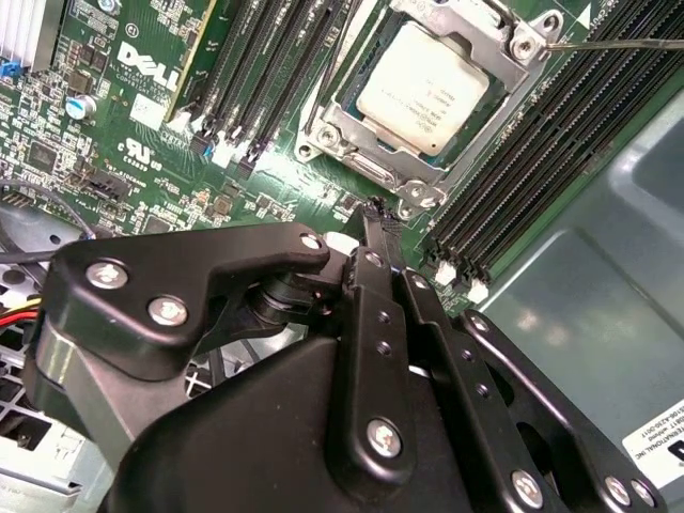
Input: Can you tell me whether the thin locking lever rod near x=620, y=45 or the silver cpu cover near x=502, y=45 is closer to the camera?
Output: The thin locking lever rod.
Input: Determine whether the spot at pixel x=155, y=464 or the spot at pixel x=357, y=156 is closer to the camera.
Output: The spot at pixel x=155, y=464.
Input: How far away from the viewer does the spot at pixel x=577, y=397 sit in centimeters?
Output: 15.1 centimetres.
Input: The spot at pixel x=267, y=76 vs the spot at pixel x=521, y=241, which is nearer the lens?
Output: The spot at pixel x=267, y=76.
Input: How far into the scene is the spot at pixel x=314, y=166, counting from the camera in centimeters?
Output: 19.3 centimetres.
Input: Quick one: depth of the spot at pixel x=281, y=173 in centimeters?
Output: 19.5 centimetres.
